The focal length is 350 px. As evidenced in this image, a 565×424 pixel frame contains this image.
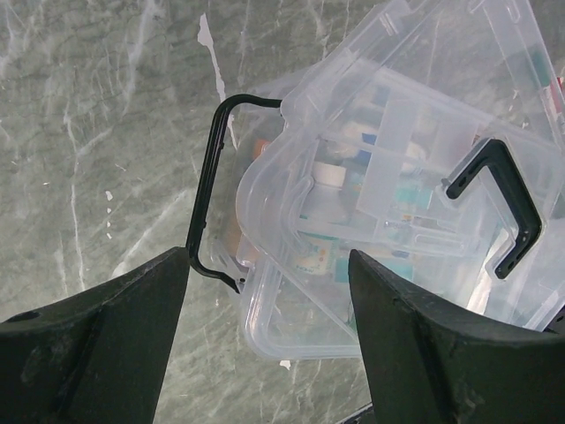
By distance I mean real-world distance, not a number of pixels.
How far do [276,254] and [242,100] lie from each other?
0.313 ft

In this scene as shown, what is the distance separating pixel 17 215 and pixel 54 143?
55 millimetres

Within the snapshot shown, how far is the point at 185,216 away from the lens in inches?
10.87

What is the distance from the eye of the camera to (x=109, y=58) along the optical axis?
23.0cm

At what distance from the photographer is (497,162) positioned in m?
0.173

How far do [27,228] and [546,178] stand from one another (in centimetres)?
36.1

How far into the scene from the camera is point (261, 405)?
0.354 meters

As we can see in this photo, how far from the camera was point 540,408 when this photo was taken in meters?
0.048

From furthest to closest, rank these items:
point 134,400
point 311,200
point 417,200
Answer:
point 417,200, point 311,200, point 134,400

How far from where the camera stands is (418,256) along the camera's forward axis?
20.4 cm

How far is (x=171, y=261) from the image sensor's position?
0.134m

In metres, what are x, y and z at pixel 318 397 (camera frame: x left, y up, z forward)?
(-0.041, -0.203, 0.381)

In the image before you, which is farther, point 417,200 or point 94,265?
point 94,265

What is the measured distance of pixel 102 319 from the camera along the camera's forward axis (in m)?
0.083

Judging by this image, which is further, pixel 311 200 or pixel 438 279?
pixel 438 279

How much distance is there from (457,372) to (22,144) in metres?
0.268

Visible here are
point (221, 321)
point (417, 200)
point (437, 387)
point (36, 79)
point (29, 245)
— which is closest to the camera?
point (437, 387)

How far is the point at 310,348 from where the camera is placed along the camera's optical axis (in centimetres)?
19.5

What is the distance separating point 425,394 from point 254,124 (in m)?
0.237

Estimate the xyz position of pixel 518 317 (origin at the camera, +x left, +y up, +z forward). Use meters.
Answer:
(-0.182, -0.080, 0.263)

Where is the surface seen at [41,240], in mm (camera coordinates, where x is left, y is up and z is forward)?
(169, -19, 242)

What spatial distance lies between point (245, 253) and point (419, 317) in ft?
0.306

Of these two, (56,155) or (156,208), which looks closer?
(56,155)
